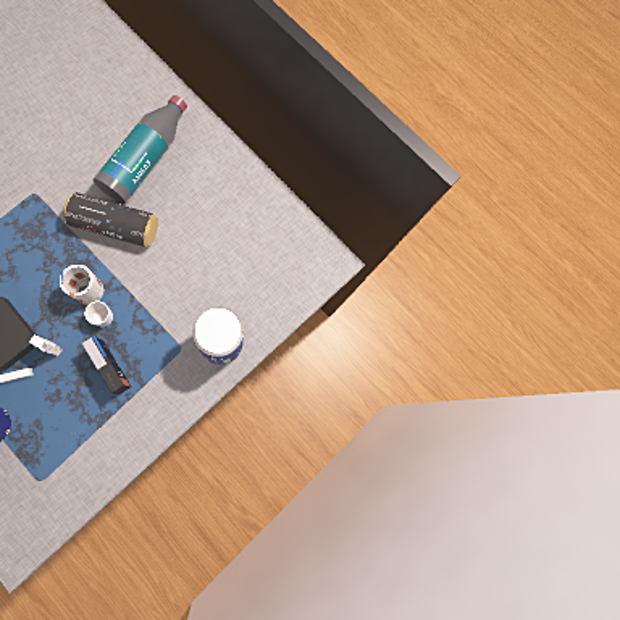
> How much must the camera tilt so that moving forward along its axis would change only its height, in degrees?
14 degrees.
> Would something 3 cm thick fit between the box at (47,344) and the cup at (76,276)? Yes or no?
Yes.
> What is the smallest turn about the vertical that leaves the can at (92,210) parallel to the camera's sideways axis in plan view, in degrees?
14 degrees.
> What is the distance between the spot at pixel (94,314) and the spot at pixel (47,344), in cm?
9 cm.
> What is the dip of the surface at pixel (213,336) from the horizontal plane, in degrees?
0 degrees.
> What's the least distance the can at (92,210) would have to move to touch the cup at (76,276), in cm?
6 cm.
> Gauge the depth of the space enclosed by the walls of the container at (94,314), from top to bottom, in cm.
3 cm.
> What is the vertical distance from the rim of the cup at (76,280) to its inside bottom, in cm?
6 cm.
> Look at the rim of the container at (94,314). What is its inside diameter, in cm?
3 cm.
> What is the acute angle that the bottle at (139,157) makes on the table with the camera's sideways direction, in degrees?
59 degrees.
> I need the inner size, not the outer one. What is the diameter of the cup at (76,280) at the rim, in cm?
4 cm.
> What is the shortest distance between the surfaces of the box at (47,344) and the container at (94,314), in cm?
6 cm.
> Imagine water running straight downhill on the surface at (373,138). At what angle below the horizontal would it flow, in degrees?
90 degrees.
